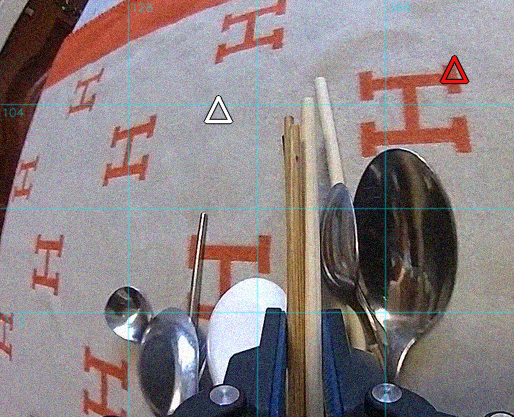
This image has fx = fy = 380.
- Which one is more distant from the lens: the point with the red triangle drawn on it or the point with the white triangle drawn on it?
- The point with the white triangle drawn on it
